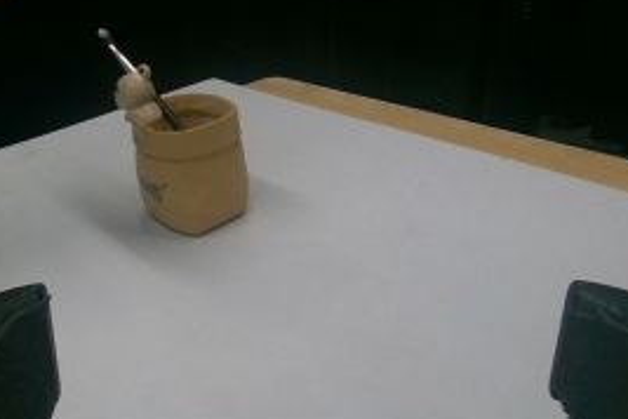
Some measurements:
If an object at the centre and the cup were listed from right to left, would the cup be listed before or after the centre object? after
Would a gripper nudging the cup straight to the image's closest side edge push it right or left? left
